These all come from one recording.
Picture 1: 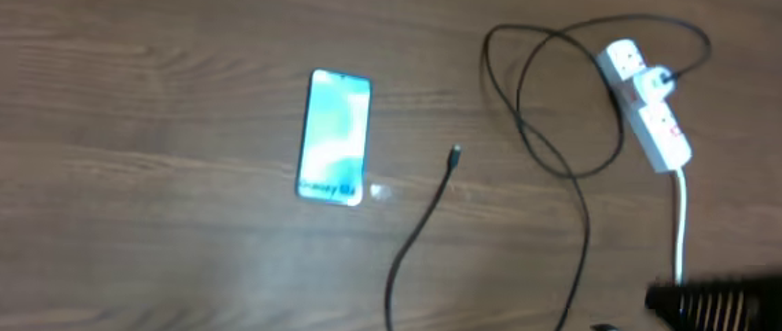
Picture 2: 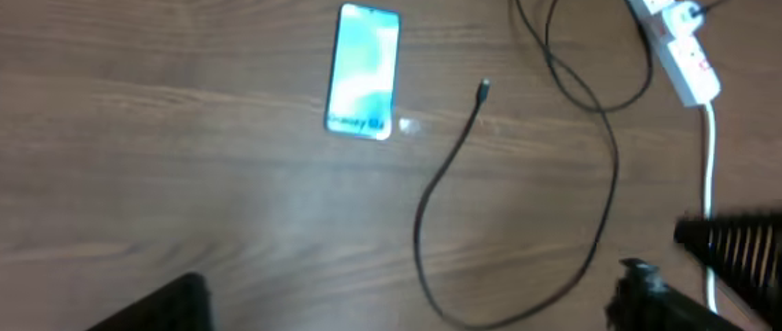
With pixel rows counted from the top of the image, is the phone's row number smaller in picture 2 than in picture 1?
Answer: Yes
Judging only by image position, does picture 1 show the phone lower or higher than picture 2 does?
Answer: Lower
